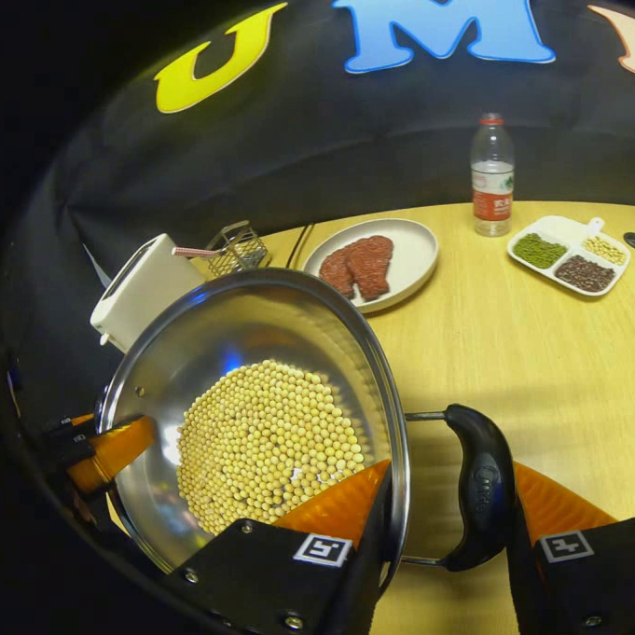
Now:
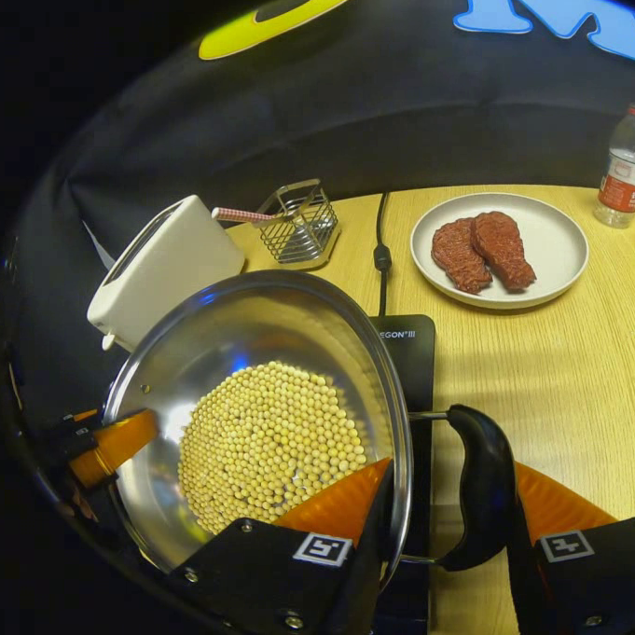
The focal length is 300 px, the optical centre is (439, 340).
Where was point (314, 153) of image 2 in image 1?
[252, 195]
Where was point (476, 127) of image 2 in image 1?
[372, 162]
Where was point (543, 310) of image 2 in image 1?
[387, 314]
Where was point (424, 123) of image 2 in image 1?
[330, 164]
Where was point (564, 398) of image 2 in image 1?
hidden
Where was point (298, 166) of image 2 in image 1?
[242, 206]
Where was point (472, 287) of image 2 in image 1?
hidden
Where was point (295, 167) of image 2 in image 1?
[239, 207]
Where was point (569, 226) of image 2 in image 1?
[431, 240]
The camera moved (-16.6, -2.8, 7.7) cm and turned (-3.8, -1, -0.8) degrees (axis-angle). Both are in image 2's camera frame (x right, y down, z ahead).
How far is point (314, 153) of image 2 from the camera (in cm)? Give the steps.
Same point in image 1: (252, 195)
Lens distortion: too large to triangulate
Depth ≈ 36.2 cm
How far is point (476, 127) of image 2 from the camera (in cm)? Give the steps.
Same point in image 1: (372, 162)
Lens distortion: too large to triangulate
Depth ≈ 34.9 cm
